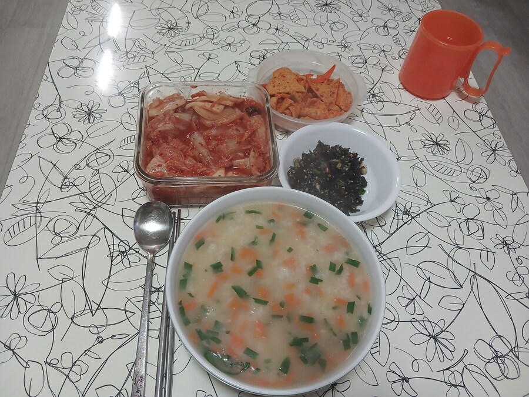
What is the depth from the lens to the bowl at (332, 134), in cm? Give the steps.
Edge pixels: (284, 140), (398, 196)
Actual size parallel to the image plane ≈ 14.8 cm
Apparent size = √((398 - 284)² + (196 - 140)²) = 127 px
Focal length ≈ 410 px
Distance from the camera = focal length × actual size / apparent size = 410 × 14.8 / 127 = 47.8 cm
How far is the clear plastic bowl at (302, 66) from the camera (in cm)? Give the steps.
Edge pixels: (246, 79), (362, 79)
Actual size parallel to the image plane ≈ 15.6 cm
Apparent size = 362 - 246 = 116 px
Distance from the camera = focal length × actual size / apparent size = 410 × 15.6 / 116 = 55.1 cm
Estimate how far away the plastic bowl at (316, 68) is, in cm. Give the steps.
Edge pixels: (246, 79), (363, 79)
Actual size parallel to the image plane ≈ 15.7 cm
Apparent size = 363 - 246 = 117 px
Distance from the camera = focal length × actual size / apparent size = 410 × 15.7 / 117 = 55.0 cm
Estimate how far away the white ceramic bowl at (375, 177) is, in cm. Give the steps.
Edge pixels: (285, 140), (398, 196)
Actual size parallel to the image plane ≈ 14.7 cm
Apparent size = √((398 - 285)² + (196 - 140)²) = 126 px
Distance from the camera = focal length × actual size / apparent size = 410 × 14.7 / 126 = 47.8 cm
